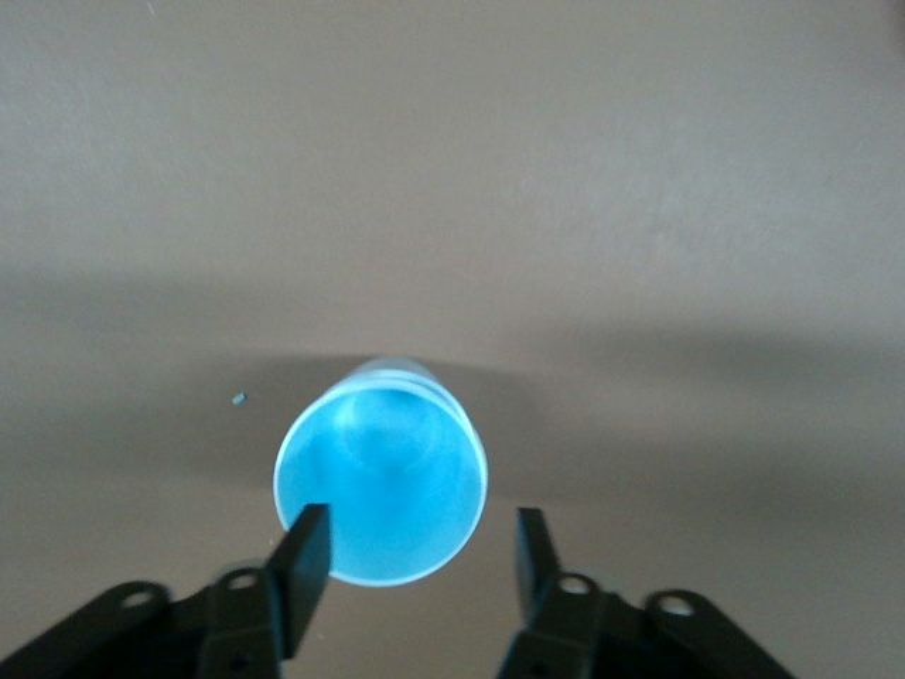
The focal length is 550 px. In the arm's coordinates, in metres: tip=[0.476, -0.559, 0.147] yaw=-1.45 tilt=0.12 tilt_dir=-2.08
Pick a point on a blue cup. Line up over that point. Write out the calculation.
Blue cup: at (385, 449)
Going straight down, the gripper lands at: (414, 421)
Gap right in the picture ≈ -0.017 m
Gap up in the picture ≈ -0.014 m
Picture right, in the arm's axes = (cos(yaw), sin(yaw)) = (cos(-1.45), sin(-1.45)) = (0.121, -0.993)
Picture up, in the arm's axes = (-sin(yaw), cos(yaw)) = (0.993, 0.121)
Move = gap right × picture right + gap up × picture up = -0.017 × (0.121, -0.993) + (-0.014) × (0.993, 0.121) = (-0.016, 0.015) m
Target = tip + move = (0.476, -0.559) + (-0.016, 0.015) = (0.460, -0.544) m
Distance to move = √((-0.016)² + 0.015²) = 0.022 m
Already lined up (within 0.02 m)? 0.022 ≥ 0.02, so no
